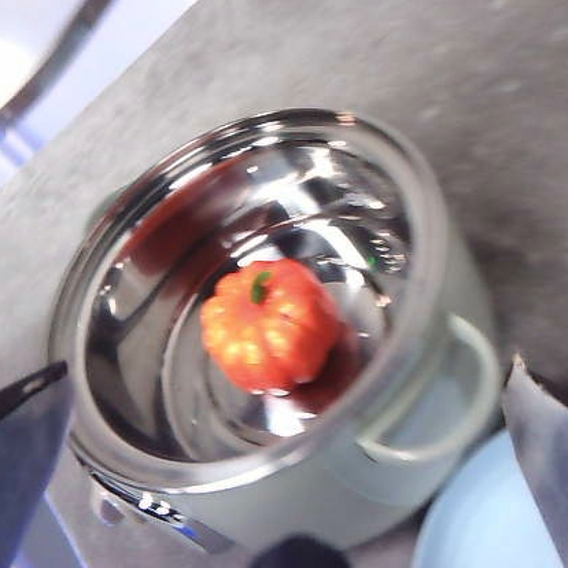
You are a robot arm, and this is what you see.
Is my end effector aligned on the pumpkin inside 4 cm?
No.

